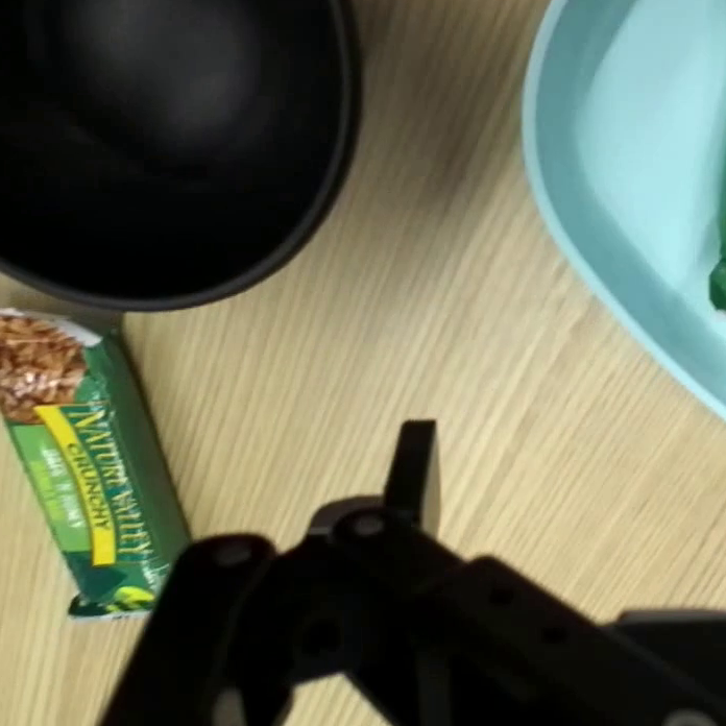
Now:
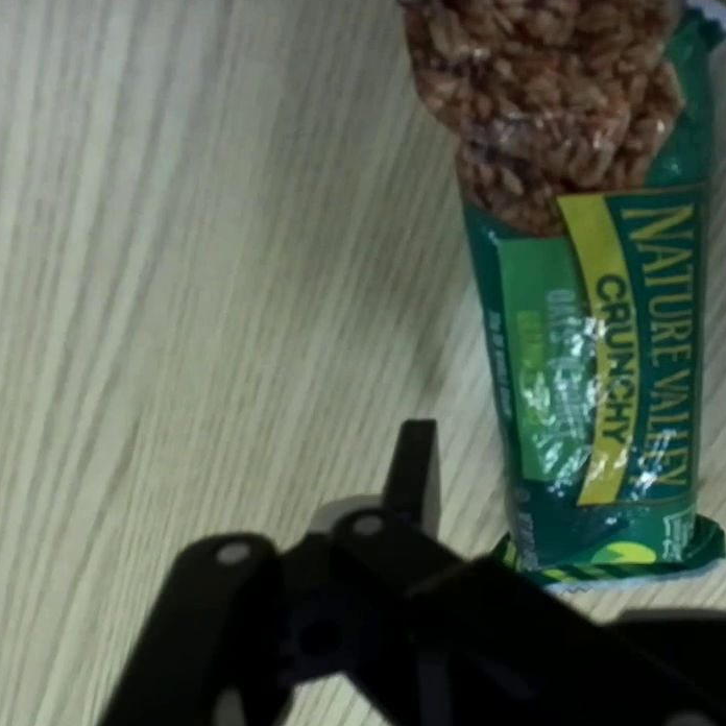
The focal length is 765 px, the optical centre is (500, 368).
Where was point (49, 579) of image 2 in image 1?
out of view
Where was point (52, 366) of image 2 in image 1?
out of view
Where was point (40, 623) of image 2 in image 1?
out of view
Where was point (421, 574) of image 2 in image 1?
on the gripper
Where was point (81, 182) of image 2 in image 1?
out of view
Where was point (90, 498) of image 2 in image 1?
out of view
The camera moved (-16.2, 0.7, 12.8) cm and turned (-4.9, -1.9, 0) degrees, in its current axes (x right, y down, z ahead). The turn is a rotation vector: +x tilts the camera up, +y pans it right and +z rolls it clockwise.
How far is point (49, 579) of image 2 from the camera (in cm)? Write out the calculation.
In image 1: out of view, so can't triangulate
Estimated depth ≈ 21.7 cm
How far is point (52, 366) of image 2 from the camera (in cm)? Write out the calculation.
In image 1: out of view, so can't triangulate
Estimated depth ≈ 18.0 cm
